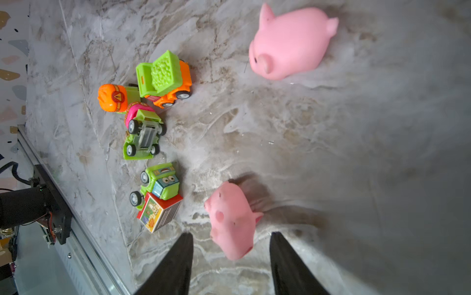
Someone directly in front of the camera, looking back at it, wants to face the box truck. Should they turn right or left?
Answer:
right
Should a gripper that must stay clear of the pink pig avoid moving right from the box truck, as seen by the camera?
Answer:
yes
If the robot exchanged the positions of the pink pig and the pink car, would the pink car appear on the left or right of the pink pig?
Answer:
right
To tow the pink car further from the centre of the photo, which side of it should the rope be tied to, right or left?
Answer:
left
Zoomed in at the top of this image and scrolling down, which of the pink car or the pink pig comes into view first?
Answer:
the pink car
